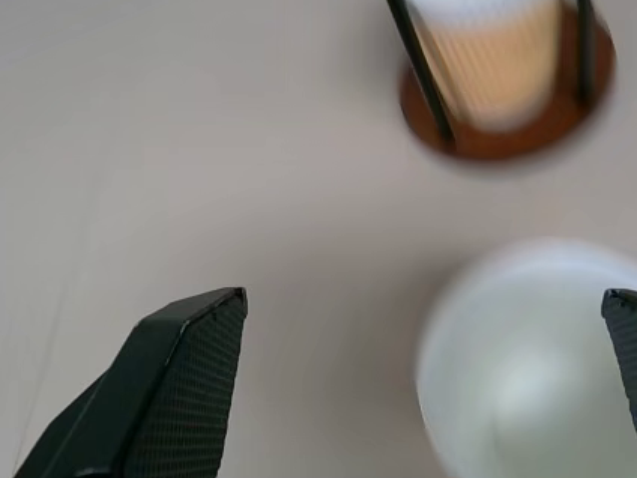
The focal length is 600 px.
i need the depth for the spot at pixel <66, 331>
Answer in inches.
13.2 inches
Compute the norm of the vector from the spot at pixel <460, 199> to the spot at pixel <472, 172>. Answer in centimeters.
1.5 centimeters
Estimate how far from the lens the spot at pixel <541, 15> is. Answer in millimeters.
223 millimeters
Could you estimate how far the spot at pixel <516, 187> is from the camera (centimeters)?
26.5 centimeters
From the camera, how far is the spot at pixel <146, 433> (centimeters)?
6.4 centimeters
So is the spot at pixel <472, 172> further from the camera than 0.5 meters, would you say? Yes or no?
no
